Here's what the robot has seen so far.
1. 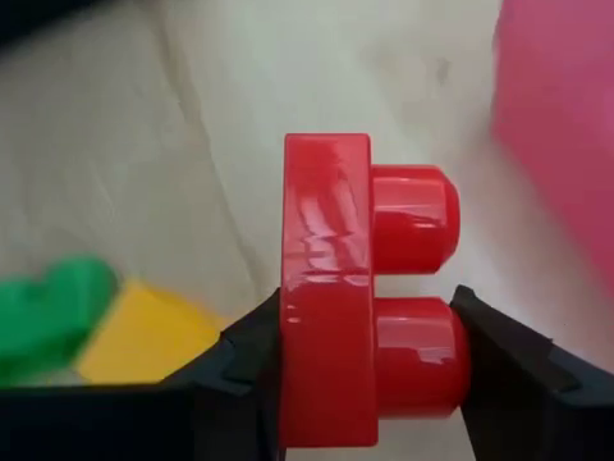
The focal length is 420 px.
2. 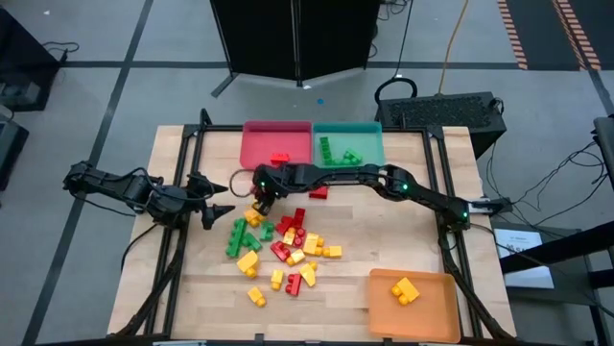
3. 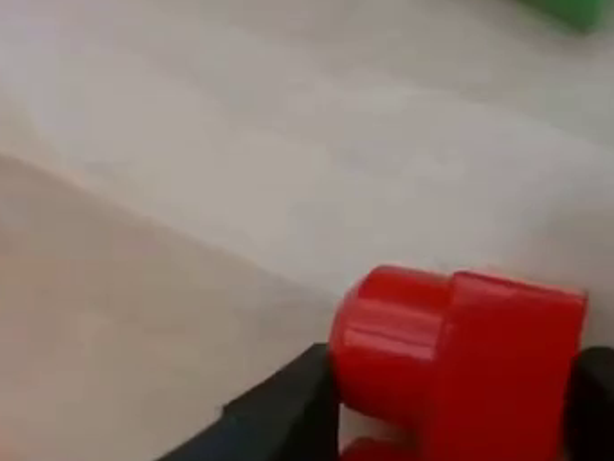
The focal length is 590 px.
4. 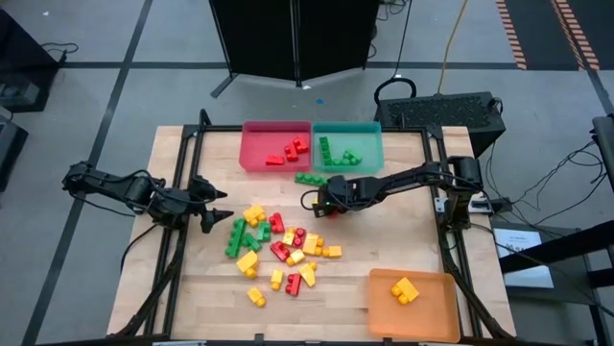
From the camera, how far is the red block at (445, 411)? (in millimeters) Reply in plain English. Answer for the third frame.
78 mm.
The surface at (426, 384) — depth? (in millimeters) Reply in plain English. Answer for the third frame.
Roughly 81 mm.
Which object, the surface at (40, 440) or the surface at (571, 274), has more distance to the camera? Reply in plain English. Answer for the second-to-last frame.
It would be the surface at (40, 440).
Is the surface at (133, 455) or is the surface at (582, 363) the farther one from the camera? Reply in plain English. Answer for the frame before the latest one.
It's the surface at (133, 455).
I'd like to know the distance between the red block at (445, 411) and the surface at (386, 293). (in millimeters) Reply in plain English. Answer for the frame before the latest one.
The distance is about 19 mm.
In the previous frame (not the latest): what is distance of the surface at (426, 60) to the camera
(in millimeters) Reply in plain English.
95 mm, roughly.
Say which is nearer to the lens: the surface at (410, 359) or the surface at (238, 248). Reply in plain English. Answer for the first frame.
The surface at (410, 359) is in front.
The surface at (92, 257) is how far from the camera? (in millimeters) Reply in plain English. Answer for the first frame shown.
Close to 207 mm.
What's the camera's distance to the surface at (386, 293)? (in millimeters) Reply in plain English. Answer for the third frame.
I'd estimate 87 mm.
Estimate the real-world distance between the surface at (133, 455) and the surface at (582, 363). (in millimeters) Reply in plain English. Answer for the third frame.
The distance is about 86 mm.
